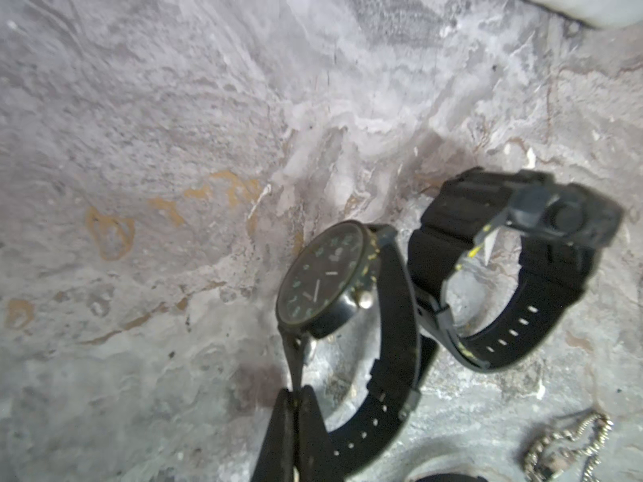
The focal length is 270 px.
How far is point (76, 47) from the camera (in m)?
0.08
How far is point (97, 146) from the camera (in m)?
0.09
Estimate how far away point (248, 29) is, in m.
0.10
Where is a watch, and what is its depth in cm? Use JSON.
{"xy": [567, 219], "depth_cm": 8.4}
